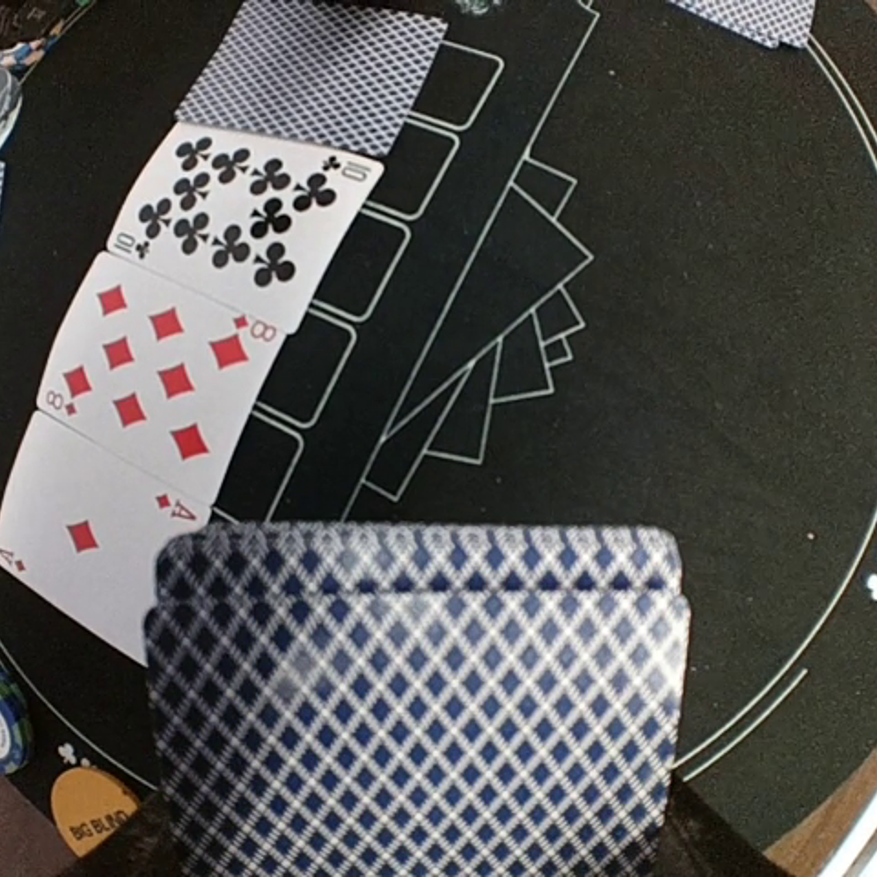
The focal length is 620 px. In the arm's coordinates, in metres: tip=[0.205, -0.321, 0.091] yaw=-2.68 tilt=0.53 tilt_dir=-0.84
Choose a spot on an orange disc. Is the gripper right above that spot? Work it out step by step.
Orange disc: pixel (92, 803)
Going straight down, the gripper lands at: (424, 775)
Gap right in the image ~ -0.137 m
Gap up in the image ~ -0.069 m
Image right, in the arm's axes = (cos(yaw), sin(yaw)) = (cos(-2.68), sin(-2.68)) = (-0.895, -0.445)
Image up, in the arm's axes = (-sin(yaw), cos(yaw)) = (0.445, -0.895)
Move = gap right * image right + gap up * image up = -0.137 * (-0.895, -0.445) + (-0.069) * (0.445, -0.895) = (0.092, 0.123) m
Target = tip + move = (0.205, -0.321) + (0.092, 0.123) = (0.297, -0.198) m
Distance to move = sqrt(0.092**2 + 0.123**2) = 0.154 m
Lined up (within 0.02 m)? 0.154 >= 0.02, so no
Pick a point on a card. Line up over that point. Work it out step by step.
Card: pixel (242, 218)
Going straight down, the gripper lands at: (424, 775)
Gap right in the image ~ -0.070 m
Gap up in the image ~ 0.137 m
Image right, in the arm's axes = (cos(yaw), sin(yaw)) = (cos(-2.68), sin(-2.68)) = (-0.895, -0.445)
Image up, in the arm's axes = (-sin(yaw), cos(yaw)) = (0.445, -0.895)
Move = gap right * image right + gap up * image up = -0.070 * (-0.895, -0.445) + 0.137 * (0.445, -0.895) = (0.124, -0.091) m
Target = tip + move = (0.205, -0.321) + (0.124, -0.091) = (0.329, -0.412) m
Distance to move = sqrt(0.124**2 + (-0.091)**2) = 0.154 m
Lined up before the move (within 0.02 m)? 0.154 >= 0.02, so no
